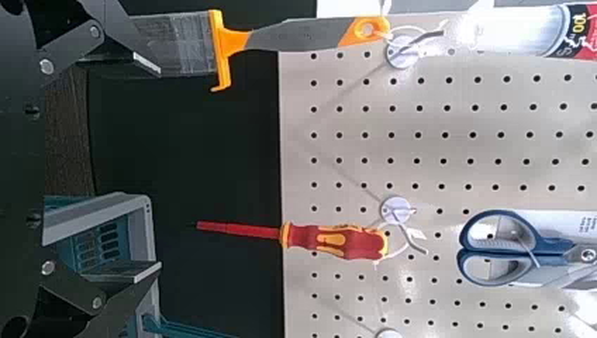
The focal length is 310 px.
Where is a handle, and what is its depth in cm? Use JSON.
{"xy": [354, 242], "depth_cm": 27.8}
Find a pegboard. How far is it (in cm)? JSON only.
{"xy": [461, 133], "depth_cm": 33.3}
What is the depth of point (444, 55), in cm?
32.2
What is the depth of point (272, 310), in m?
0.42
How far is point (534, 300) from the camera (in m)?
0.36
